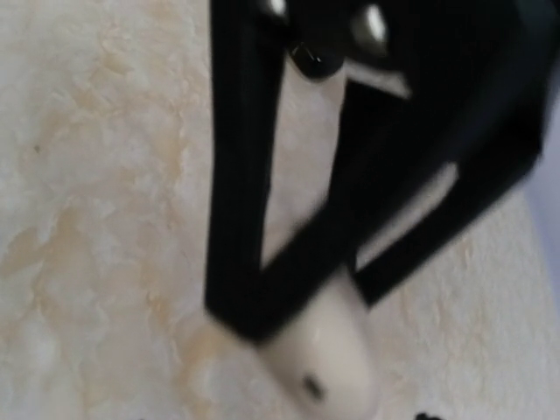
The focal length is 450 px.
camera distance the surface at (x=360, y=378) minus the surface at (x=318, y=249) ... 2.1cm
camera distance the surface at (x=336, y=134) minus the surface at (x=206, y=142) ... 8.7cm
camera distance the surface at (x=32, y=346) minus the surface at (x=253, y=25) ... 9.3cm
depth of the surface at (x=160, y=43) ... 29.1cm
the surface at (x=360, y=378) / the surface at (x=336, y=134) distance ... 28.9cm
